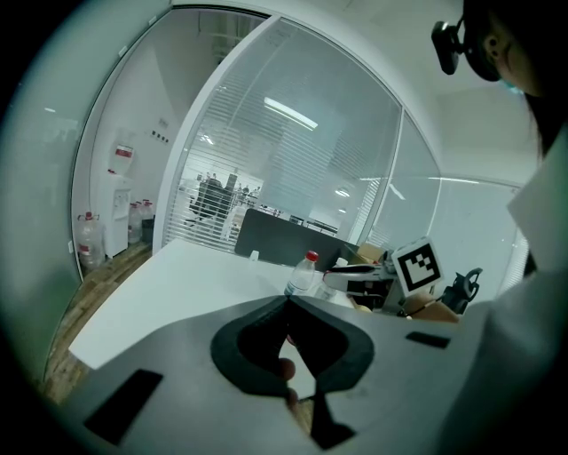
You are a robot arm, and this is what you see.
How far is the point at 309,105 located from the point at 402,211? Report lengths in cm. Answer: The estimated distance from the point at 402,211 to the point at 309,105 is 117.2 centimetres.
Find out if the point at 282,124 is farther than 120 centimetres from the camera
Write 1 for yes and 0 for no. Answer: 0
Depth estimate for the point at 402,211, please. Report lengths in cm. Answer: The distance between the lens and the point at 402,211 is 101.1 centimetres.
